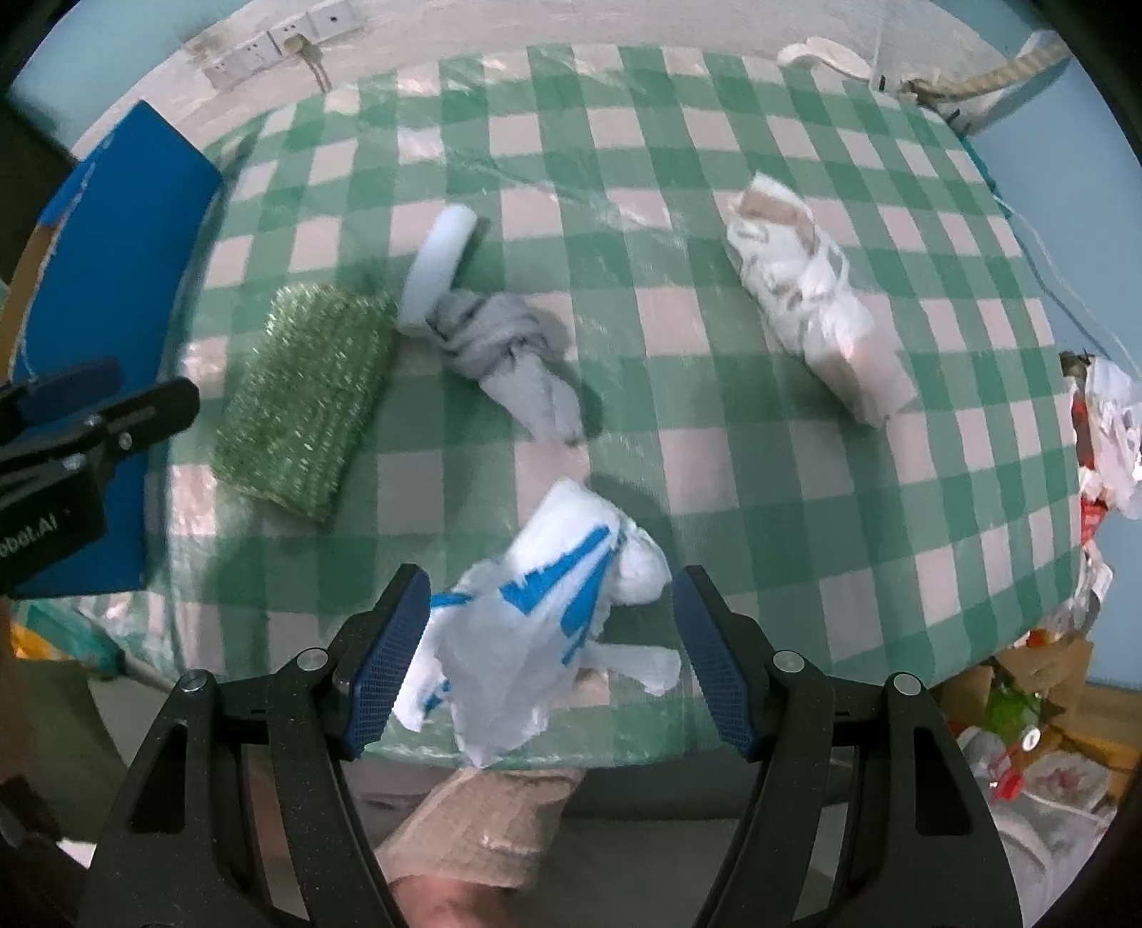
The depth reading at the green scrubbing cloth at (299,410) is 6.7 inches.
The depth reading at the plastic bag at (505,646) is 4.3 inches.
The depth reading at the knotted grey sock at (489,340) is 6.1 inches.
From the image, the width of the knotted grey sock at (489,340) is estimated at 1.2 inches.
